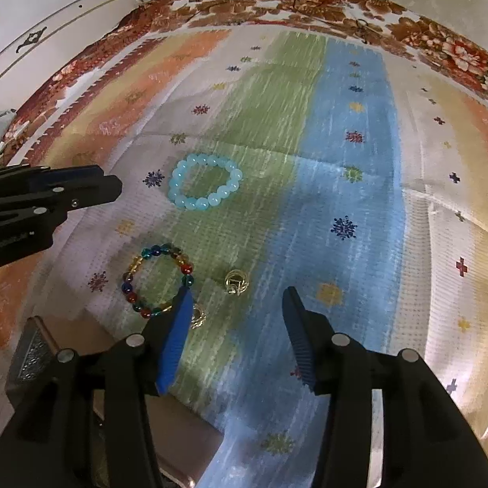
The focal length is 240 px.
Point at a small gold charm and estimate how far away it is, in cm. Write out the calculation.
Position in the image: (235, 282)
Opposite edges: (224, 279), (248, 284)
Size in the image = √((248 − 224)² + (284 − 279)²) = 25 px
Actual size ≈ 1.9 cm
Depth = focal length × actual size / size in the image = 240 × 1.9 / 25 = 18.2 cm
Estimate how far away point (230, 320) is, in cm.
17.3
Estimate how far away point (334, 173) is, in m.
0.217
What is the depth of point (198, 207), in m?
0.217
